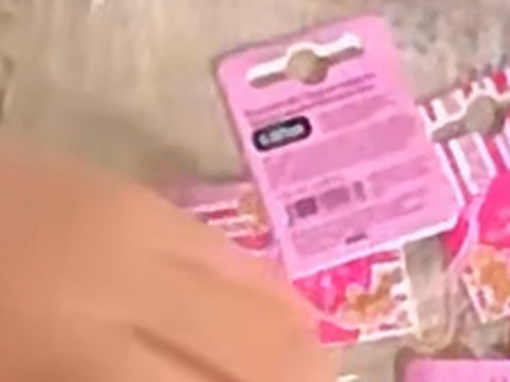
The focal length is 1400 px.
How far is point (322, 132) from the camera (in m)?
0.35
